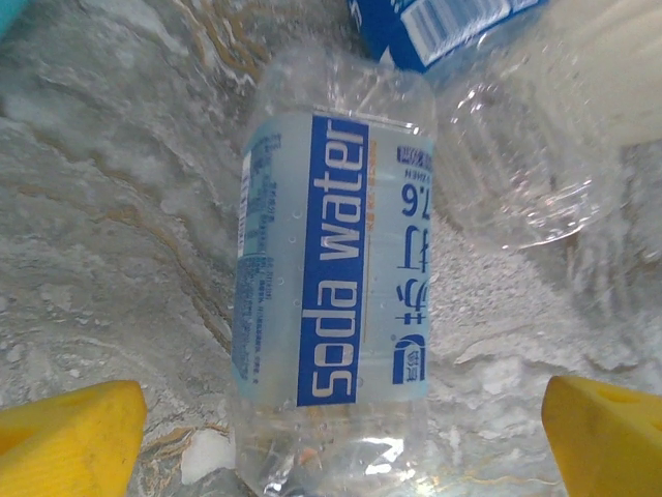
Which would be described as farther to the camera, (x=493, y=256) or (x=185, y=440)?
(x=493, y=256)

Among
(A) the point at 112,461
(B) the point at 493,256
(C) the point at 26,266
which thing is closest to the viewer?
(A) the point at 112,461

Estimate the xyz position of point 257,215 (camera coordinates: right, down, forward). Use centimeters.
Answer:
(-2.2, -0.9, 11.1)

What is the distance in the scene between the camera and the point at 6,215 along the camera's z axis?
0.129 meters

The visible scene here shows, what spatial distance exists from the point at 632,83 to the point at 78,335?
22.3 centimetres

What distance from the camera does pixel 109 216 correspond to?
139mm

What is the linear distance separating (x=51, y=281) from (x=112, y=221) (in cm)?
2.7

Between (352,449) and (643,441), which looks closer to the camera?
(643,441)

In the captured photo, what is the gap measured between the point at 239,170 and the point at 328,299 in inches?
2.97

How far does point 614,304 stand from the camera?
0.218m

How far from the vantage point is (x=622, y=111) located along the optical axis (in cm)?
17.6

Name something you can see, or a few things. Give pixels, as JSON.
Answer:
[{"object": "clear bottle", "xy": [331, 280]}]

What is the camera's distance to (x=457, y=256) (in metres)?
0.186

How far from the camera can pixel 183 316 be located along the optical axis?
145mm

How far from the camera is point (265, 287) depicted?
10.5cm

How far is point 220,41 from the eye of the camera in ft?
0.512

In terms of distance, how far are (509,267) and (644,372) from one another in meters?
0.109

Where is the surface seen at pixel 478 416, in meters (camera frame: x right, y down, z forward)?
(0.065, 0.076, 0.184)
